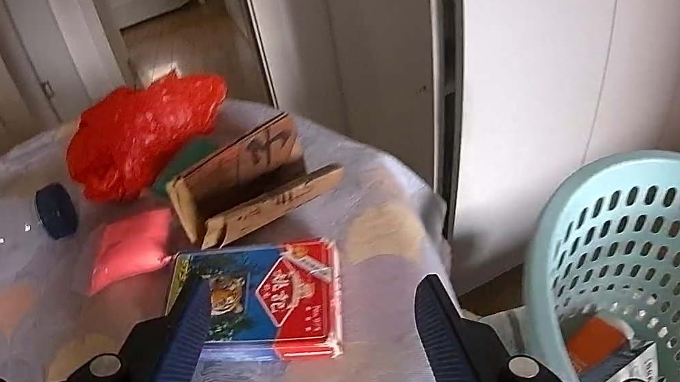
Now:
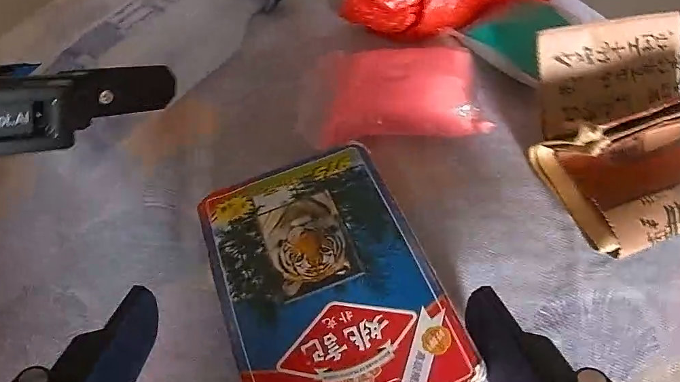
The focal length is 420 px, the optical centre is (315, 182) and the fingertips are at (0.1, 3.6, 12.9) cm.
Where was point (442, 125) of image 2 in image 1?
[142, 265]
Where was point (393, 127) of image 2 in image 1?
[117, 270]
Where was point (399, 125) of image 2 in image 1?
[119, 267]
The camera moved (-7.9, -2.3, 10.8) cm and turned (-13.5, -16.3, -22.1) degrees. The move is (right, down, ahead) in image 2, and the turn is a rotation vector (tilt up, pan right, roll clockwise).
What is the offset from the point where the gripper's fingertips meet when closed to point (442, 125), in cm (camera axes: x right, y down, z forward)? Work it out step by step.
Same point in image 1: (142, 265)
Lens distortion: too large to triangulate
Estimated depth ≈ 13.9 cm
Right of the camera ≈ 4.4 cm
Down from the camera ≈ -2.0 cm
From the fingertips = (right, down, depth) - fingertips = (4.4, -2.0, 13.9) - (0.1, 3.6, 12.9) = (4.3, -5.6, 1.0) cm
Between the fingers? no
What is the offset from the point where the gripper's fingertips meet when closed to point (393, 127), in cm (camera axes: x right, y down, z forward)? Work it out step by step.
Same point in image 1: (117, 270)
Lens distortion: too large to triangulate
Estimated depth ≈ 14.4 cm
Right of the camera = (x - centre x) · depth / focal length = (393 - 315) · 14.4 / 420 = 2.7 cm
Down from the camera = (y - centre y) · depth / focal length = (127 - 182) · 14.4 / 420 = -1.9 cm
From the fingertips = (right, down, depth) - fingertips = (2.7, -1.9, 14.4) - (0.1, 3.6, 12.9) = (2.6, -5.5, 1.5) cm
Between the fingers? no
